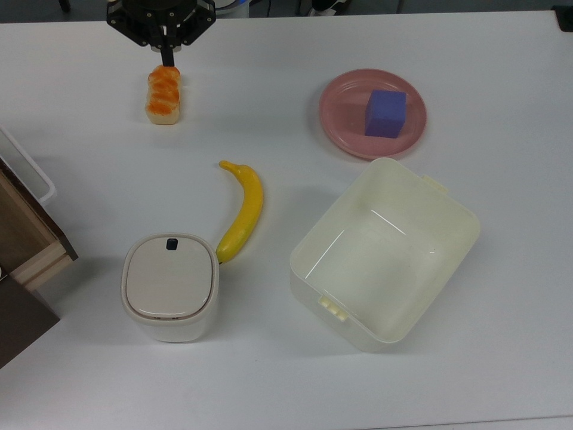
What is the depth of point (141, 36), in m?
0.638
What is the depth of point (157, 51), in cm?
67.1
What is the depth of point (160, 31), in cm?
65.8
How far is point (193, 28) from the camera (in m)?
0.632
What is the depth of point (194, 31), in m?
0.636
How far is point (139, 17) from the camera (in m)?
0.609
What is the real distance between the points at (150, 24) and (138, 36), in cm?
3.0
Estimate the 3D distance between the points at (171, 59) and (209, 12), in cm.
9.1
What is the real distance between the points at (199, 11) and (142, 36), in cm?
7.7
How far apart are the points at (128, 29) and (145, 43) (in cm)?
2.9
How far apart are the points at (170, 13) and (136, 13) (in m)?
0.040
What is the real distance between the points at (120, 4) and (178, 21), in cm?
6.6
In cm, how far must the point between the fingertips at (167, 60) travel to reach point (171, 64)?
1.3
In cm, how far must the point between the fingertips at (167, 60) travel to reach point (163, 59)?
1.9
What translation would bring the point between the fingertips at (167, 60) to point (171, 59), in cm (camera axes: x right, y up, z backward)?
0.7, -0.4, 1.7
